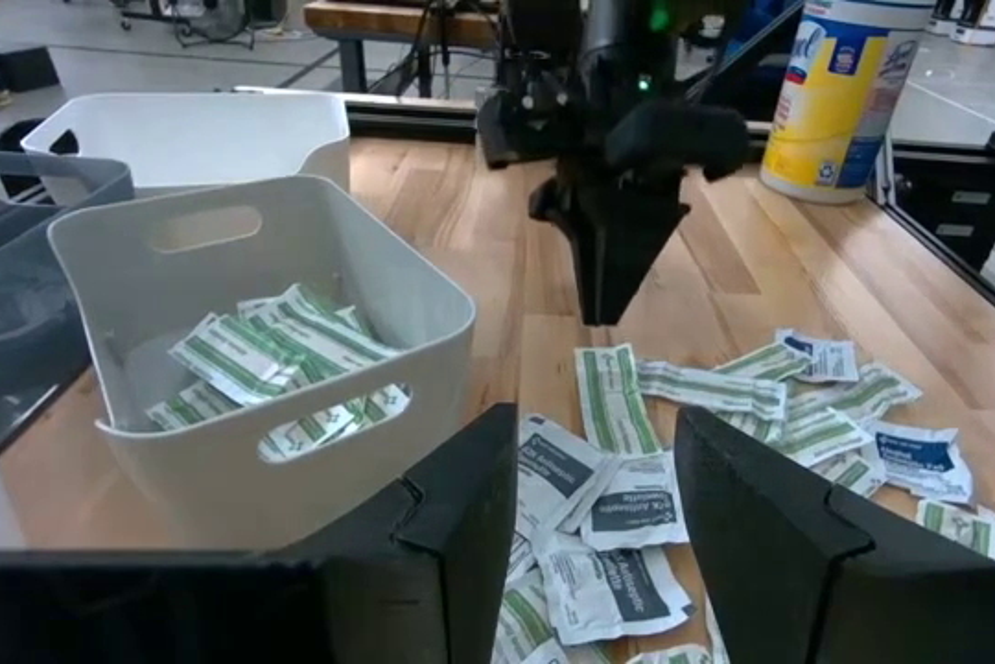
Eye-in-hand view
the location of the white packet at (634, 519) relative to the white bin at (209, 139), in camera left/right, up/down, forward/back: 308 mm to the right, 236 mm down and 203 mm back
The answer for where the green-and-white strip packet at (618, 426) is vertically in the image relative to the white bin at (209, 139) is down.
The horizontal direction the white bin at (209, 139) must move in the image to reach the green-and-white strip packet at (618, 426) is right.
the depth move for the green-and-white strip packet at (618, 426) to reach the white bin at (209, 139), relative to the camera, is farther
